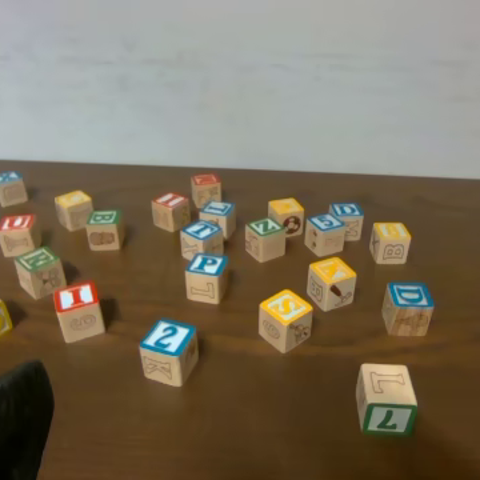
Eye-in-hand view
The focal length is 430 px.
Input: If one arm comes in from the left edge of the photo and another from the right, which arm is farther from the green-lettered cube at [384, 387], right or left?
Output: left
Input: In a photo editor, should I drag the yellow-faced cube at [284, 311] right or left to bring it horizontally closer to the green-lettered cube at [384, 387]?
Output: right
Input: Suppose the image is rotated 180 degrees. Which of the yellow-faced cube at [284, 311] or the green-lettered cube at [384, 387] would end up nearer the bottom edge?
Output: the yellow-faced cube
